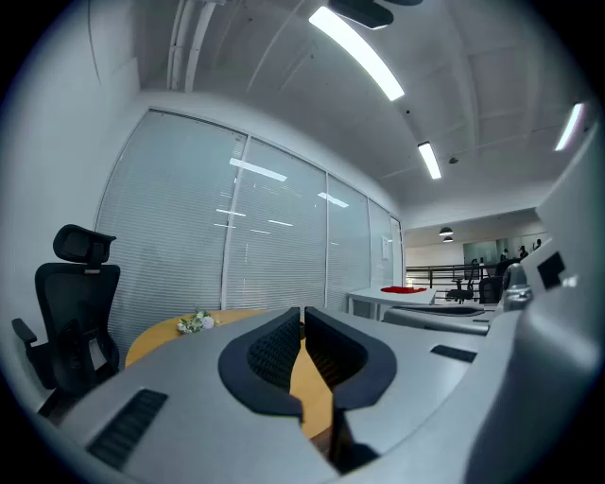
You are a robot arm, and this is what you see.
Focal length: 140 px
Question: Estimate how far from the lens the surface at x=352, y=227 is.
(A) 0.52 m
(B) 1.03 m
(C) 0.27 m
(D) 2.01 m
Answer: D

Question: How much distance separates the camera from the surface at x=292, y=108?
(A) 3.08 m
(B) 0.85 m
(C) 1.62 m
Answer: C

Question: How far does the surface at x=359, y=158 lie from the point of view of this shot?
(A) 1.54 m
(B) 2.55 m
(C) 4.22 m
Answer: B

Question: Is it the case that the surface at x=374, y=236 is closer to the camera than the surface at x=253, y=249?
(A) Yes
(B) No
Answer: B

